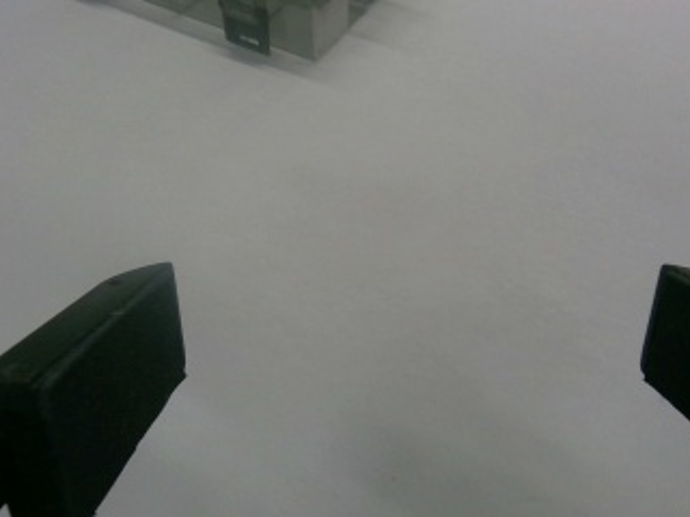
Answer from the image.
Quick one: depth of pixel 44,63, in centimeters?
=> 25.9 cm
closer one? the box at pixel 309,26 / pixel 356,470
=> pixel 356,470
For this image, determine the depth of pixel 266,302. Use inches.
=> 7.2 in
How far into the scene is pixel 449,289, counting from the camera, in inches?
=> 7.2 in
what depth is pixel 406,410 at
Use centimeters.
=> 16.0 cm
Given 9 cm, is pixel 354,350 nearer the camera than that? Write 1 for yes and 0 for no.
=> 0
